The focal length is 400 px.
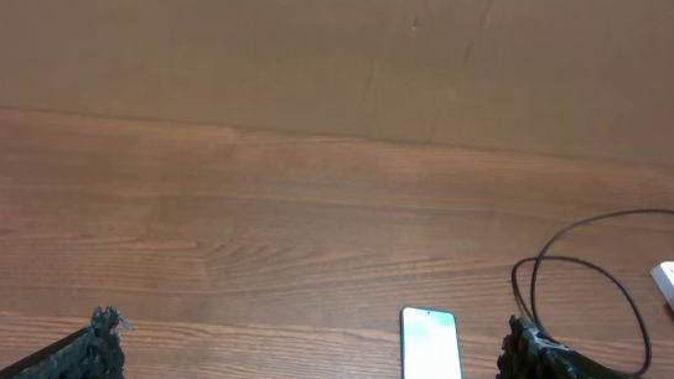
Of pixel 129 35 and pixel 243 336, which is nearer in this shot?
pixel 243 336

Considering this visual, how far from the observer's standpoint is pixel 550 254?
0.67 m

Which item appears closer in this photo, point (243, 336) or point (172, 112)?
point (243, 336)

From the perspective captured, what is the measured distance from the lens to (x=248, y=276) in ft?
1.82

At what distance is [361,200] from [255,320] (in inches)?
10.53

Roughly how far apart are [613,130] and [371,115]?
468mm

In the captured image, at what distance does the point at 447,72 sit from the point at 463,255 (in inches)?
11.86

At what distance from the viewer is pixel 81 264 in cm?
52.6

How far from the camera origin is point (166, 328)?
49.1 cm

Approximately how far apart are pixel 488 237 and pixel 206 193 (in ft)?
1.53

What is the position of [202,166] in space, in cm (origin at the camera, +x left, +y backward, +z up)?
(22.8, -67.3, 3.9)

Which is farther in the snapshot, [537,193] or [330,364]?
[537,193]

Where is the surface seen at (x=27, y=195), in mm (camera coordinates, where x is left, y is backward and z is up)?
(468, -582, -8)

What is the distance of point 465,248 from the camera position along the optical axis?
0.65 metres

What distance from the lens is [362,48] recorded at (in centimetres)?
64.4

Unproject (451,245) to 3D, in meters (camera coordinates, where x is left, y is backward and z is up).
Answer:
(-0.182, -0.648, -0.090)

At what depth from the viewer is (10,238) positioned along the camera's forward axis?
0.53 meters

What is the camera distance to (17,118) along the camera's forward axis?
676mm

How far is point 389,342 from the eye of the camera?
0.53 meters

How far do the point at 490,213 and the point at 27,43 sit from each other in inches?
31.46

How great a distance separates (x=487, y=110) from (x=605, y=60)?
19.0cm

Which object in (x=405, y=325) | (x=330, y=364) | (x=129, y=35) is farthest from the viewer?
(x=129, y=35)

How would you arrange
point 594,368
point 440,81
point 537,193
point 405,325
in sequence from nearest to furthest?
point 594,368 → point 405,325 → point 440,81 → point 537,193
